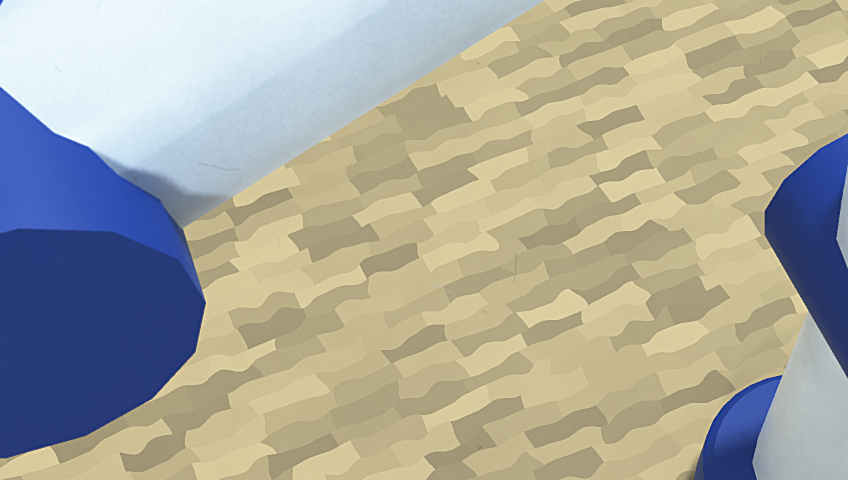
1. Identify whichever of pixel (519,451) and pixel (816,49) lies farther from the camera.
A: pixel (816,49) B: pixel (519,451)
A
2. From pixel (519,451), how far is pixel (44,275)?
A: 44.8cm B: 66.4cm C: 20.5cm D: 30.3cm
A
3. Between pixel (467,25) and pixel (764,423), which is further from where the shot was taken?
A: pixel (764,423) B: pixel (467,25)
A
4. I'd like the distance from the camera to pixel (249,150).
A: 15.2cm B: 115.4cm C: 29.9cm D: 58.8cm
C
